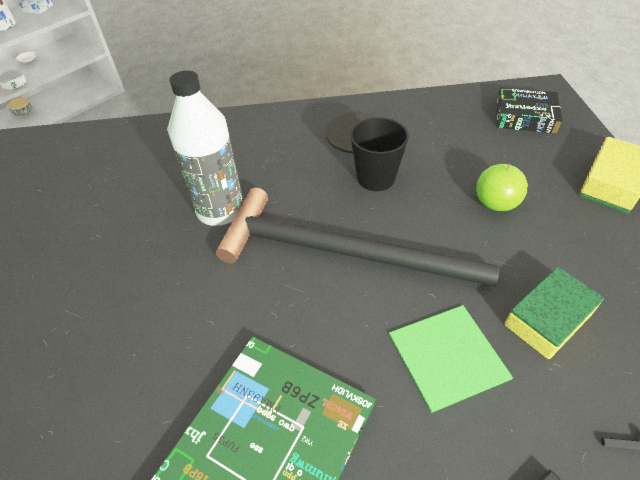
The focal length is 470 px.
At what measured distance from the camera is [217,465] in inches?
16.50

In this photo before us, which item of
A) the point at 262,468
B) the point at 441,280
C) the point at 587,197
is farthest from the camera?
the point at 587,197

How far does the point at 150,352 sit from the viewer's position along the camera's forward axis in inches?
20.04

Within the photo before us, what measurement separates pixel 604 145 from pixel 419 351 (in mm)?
408

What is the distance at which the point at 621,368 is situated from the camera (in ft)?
1.57

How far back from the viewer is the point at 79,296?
1.836 ft

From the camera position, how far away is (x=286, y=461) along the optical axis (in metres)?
0.42

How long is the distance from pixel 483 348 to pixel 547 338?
6.3 centimetres

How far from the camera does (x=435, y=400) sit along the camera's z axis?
1.512ft

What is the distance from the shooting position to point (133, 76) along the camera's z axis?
6.977ft

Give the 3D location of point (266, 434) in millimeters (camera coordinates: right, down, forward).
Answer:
(-49, 180, 435)

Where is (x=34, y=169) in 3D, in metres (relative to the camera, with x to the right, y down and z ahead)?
(-0.432, -0.107, 0.713)

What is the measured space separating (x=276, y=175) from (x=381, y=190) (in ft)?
0.51

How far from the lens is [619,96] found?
1.90 m

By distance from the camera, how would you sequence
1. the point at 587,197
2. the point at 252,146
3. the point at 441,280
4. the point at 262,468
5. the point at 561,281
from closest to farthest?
the point at 262,468
the point at 561,281
the point at 441,280
the point at 587,197
the point at 252,146

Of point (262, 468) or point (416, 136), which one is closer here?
point (262, 468)

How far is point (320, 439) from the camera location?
1.412 feet

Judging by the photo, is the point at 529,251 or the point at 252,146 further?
the point at 252,146

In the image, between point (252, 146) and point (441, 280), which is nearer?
point (441, 280)

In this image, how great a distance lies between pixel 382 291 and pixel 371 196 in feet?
0.52

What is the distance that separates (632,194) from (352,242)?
0.36m

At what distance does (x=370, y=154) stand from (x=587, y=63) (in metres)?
1.96

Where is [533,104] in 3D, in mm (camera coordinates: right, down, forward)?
(332, -210, 732)
